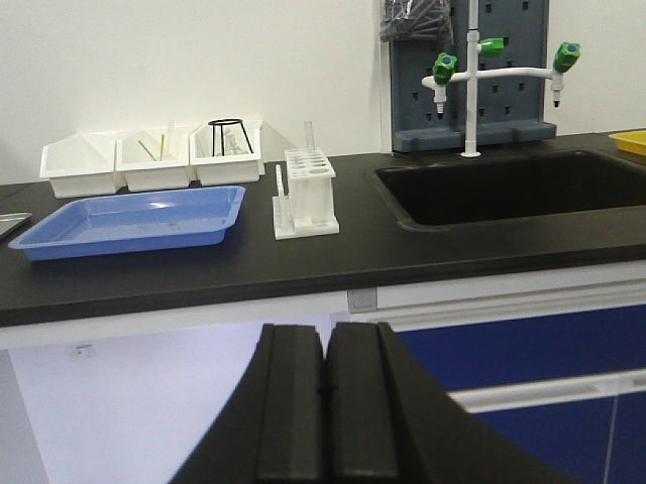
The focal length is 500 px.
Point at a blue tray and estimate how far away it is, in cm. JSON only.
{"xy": [151, 221], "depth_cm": 91.5}
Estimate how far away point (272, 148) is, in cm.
133.0
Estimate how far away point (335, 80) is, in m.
1.287
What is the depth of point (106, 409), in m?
1.102
